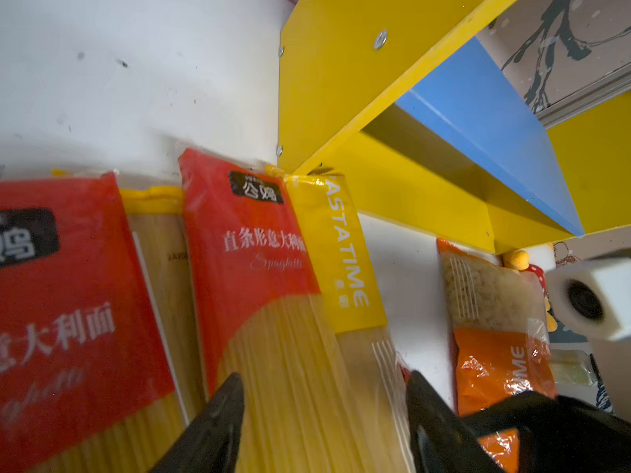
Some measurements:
What's the distance between the spot at (192, 409) and the yellow PASTATIME pack at (340, 253)? Give it in m. Use a full sentence.

From the spot at (192, 409) to the yellow PASTATIME pack at (340, 253) it is 0.140 meters.

Please determine how far apart the spot at (64, 166) and the red spaghetti pack at (249, 262) are. Give it in m. Use a full sentence.

From the spot at (64, 166) to the red spaghetti pack at (249, 262) it is 0.132 meters.

